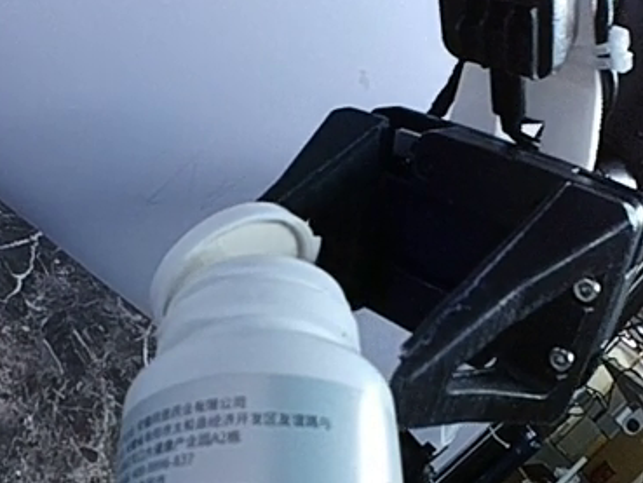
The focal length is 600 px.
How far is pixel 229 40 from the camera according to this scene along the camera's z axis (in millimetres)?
699

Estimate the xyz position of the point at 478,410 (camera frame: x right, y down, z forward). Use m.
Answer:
(0.038, 0.040, 0.137)

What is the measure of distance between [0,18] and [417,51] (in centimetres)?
53.3

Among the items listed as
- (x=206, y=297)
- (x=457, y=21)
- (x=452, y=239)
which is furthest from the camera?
(x=452, y=239)

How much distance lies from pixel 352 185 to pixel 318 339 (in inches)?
3.57

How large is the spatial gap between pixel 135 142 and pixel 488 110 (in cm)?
61.1

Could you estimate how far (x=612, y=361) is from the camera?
35.38 inches

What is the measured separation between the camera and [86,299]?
61.7cm

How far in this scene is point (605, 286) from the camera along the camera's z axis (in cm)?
14.2

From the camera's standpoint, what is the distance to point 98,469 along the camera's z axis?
41.4cm

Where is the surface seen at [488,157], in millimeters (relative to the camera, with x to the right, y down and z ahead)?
(48, -24, 166)

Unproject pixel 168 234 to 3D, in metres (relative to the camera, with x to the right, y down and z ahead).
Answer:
(-0.194, -0.010, 0.744)

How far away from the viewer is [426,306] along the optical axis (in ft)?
0.63

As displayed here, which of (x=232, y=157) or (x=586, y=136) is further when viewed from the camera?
(x=232, y=157)

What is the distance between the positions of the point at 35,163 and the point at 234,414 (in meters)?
0.73

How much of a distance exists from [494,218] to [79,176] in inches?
25.81

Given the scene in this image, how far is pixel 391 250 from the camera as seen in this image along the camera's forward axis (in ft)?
0.65

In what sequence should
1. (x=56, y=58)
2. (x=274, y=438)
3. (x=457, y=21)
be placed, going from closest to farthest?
(x=274, y=438) → (x=457, y=21) → (x=56, y=58)

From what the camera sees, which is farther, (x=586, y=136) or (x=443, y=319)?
(x=586, y=136)

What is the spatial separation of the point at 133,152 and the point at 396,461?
0.69m

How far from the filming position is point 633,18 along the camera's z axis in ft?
0.64

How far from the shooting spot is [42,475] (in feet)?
1.19

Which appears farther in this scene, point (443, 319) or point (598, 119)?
point (598, 119)
